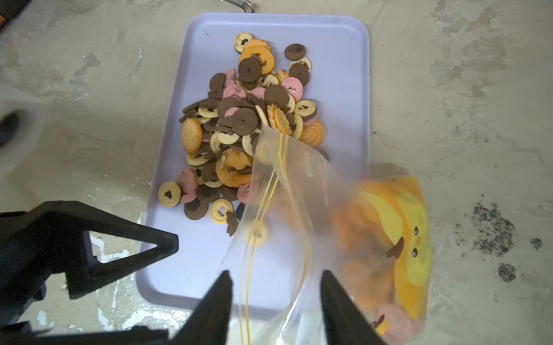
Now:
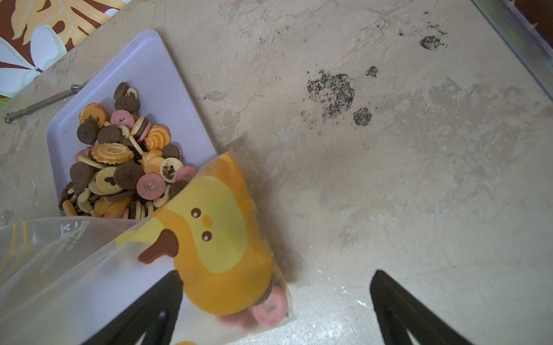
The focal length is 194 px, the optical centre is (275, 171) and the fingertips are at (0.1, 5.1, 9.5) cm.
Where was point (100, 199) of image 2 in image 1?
[238, 152]
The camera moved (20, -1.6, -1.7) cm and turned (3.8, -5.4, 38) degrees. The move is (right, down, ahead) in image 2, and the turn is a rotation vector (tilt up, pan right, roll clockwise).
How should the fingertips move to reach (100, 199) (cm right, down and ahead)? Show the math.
Match in image 1: (238, 152)
Lens distortion: small
Without the rotation = (238, 152) rotated by (-3.8, 5.4, -38) degrees = (256, 185)
Disparity in x = 256 - 100 = 156 px
Pixels from centre = 256 - 275 = -19 px
Depth = (focal length * move right - pixels from centre * move ahead) / disparity = (194 * 20 - (-19) * (-1.7)) / 156 = (3880 - 32.3) / 156 = 3847.7 / 156 = 24.7 cm
Right of the camera: about -22.2 cm
Down from the camera: about 3.2 cm
From the fingertips = (right, down, depth) - fingertips = (-22.2, 3.2, 24.7) - (0.1, 5.1, 9.5) = (-22.3, -1.9, 15.2) cm
Between the fingers? no
